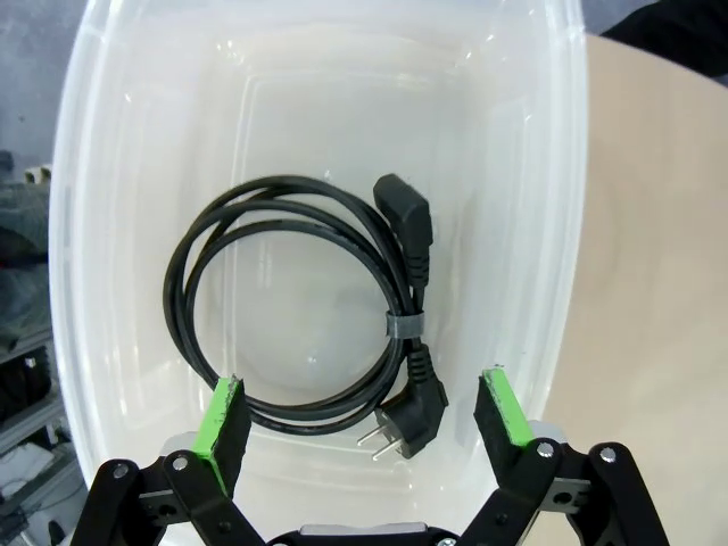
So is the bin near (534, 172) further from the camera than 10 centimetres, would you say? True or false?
True.

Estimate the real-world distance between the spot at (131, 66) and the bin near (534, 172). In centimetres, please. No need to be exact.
19

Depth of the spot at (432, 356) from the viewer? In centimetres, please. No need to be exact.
25

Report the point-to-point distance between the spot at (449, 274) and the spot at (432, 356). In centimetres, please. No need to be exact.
5

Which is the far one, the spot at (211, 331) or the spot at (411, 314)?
spot at (211, 331)

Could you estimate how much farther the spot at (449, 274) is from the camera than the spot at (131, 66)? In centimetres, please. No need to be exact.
8

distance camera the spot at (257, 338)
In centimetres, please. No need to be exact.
26

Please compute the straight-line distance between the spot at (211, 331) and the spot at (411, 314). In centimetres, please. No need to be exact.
13

